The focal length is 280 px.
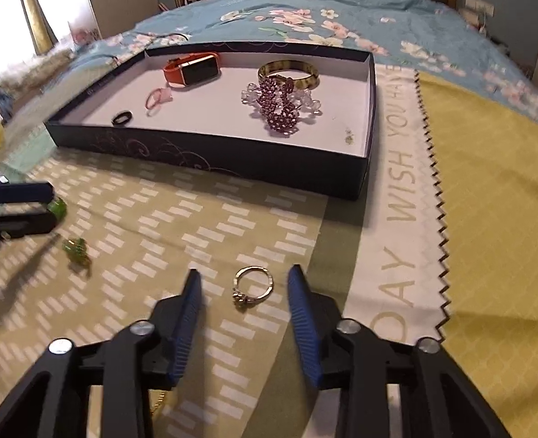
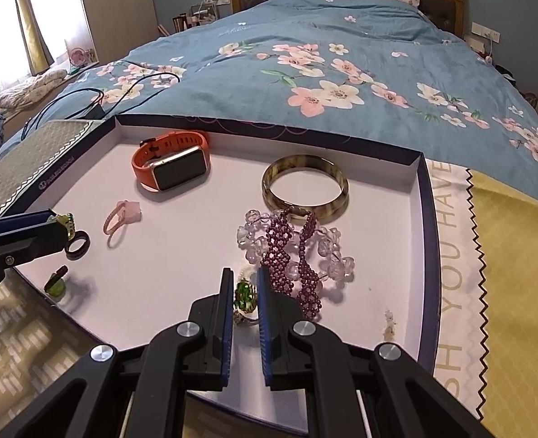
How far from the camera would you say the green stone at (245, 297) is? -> The green stone at (245, 297) is at a depth of 13.2 cm.
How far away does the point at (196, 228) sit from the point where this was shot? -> The estimated depth of the point at (196, 228) from the camera is 18.0 cm.
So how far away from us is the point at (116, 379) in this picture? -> The point at (116, 379) appears at a camera distance of 5.9 cm.
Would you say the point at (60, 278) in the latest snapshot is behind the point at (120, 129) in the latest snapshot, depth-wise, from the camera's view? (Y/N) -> N
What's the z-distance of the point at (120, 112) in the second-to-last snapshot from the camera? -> The camera sees the point at (120, 112) in the second-to-last snapshot at a depth of 25.0 cm.
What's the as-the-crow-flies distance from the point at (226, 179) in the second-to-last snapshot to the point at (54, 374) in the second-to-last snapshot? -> The straight-line distance between the point at (226, 179) in the second-to-last snapshot and the point at (54, 374) in the second-to-last snapshot is 14.8 cm.
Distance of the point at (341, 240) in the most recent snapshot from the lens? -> The camera's distance to the point at (341, 240) in the most recent snapshot comes out to 16.9 cm.
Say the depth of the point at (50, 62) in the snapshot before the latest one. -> The camera's distance to the point at (50, 62) in the snapshot before the latest one comes out to 139.3 cm.
